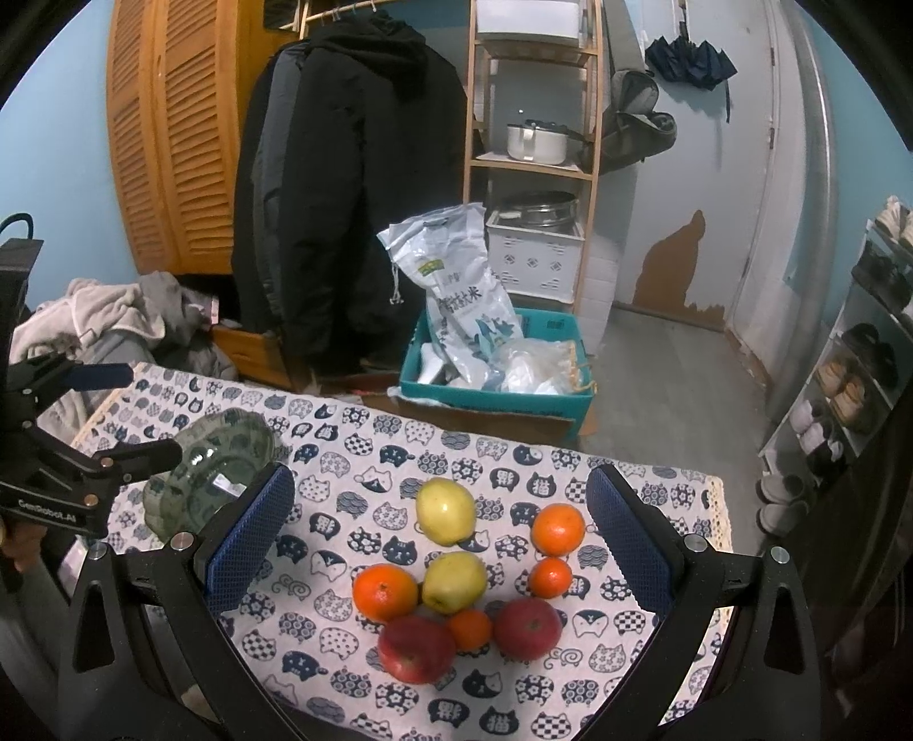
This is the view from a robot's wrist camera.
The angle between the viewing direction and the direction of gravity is 50°.
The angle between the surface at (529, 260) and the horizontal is 90°.
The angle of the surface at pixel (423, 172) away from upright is 19°.
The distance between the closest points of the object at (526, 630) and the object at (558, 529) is 6.7 centimeters.
